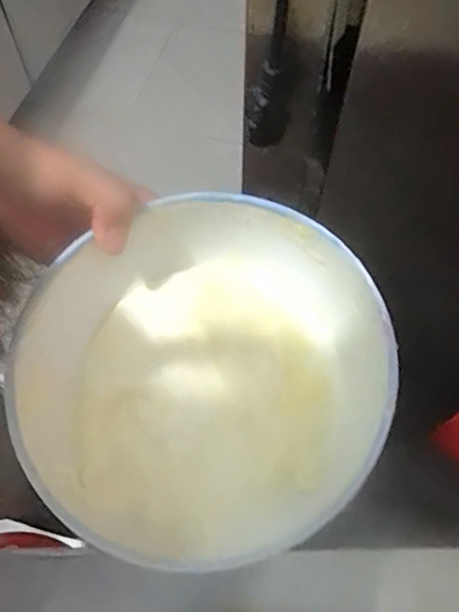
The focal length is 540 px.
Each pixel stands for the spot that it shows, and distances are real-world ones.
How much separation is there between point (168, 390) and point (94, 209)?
104 mm

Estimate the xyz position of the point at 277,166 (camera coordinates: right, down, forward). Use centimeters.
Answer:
(3.4, -10.0, 37.6)

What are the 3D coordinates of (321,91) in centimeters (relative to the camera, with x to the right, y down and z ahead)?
(5.6, -13.1, 31.6)

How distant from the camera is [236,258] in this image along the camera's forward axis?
32.7cm

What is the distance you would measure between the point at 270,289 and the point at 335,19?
15.4 centimetres

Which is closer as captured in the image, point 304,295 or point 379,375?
point 379,375

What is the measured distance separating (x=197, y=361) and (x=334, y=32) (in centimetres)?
19.5

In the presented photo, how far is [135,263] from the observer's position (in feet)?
1.020

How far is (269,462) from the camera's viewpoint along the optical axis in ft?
0.908

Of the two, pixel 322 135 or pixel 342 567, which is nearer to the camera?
pixel 342 567

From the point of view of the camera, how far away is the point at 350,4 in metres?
0.264

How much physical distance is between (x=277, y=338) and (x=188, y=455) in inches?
3.06

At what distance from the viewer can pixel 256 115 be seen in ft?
0.984

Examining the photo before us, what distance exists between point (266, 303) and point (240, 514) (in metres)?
0.118

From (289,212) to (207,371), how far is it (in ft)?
0.322

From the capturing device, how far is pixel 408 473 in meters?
0.616

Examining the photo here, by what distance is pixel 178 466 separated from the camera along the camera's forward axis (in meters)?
0.279

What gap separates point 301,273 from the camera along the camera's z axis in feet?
1.012

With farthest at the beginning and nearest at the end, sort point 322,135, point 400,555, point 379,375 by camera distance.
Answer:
point 322,135 → point 400,555 → point 379,375

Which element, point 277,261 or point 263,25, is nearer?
point 263,25

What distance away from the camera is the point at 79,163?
285 millimetres

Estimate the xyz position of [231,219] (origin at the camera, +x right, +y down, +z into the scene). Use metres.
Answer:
(0.001, -0.052, 0.317)

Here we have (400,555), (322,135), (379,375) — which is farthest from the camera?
(322,135)
